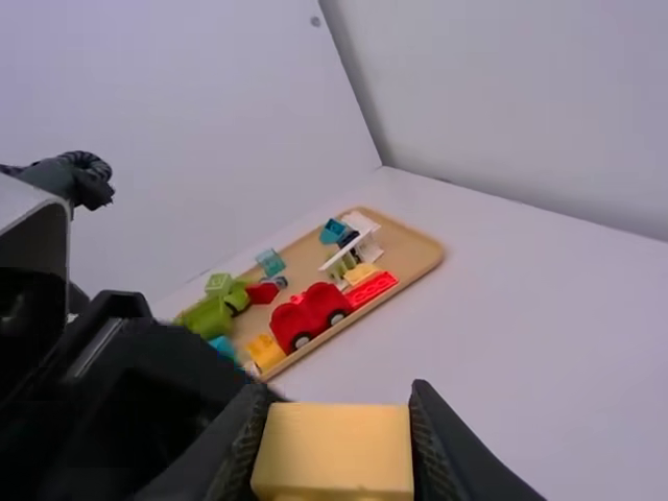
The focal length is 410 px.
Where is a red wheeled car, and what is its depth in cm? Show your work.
Pixel: (324, 307)
Opposite edges: (274, 336), (340, 292)
Span in the image = sqrt((340 - 274)**2 + (336 - 292)**2) = 79 px
Physical span ~ 9.3 cm
Distance = focal length * physical span / span in the image = 410 * 9.3 / 79 = 48.3 cm
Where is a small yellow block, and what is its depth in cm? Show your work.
Pixel: (356, 276)
Opposite edges: (347, 281), (373, 265)
Span in the image = sqrt((373 - 347)**2 + (281 - 265)**2) = 31 px
Physical span ~ 3.9 cm
Distance = focal length * physical span / span in the image = 410 * 3.9 / 31 = 51.6 cm
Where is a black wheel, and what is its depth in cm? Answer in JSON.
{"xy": [303, 338], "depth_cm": 47.1}
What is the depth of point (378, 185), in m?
0.789
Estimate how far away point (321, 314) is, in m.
0.477
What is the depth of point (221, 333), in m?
0.538
